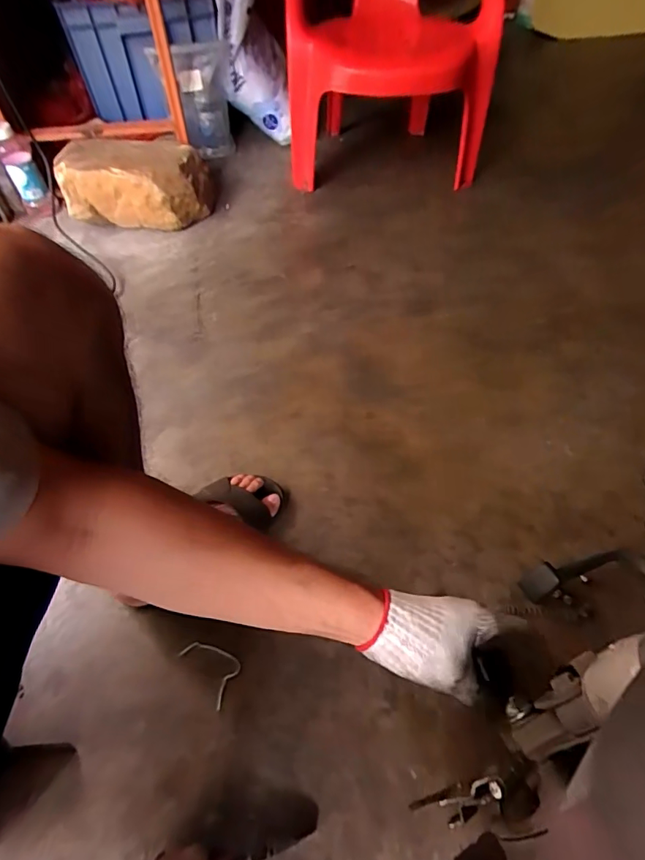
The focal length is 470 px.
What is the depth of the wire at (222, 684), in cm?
59.3
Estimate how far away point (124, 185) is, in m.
0.984
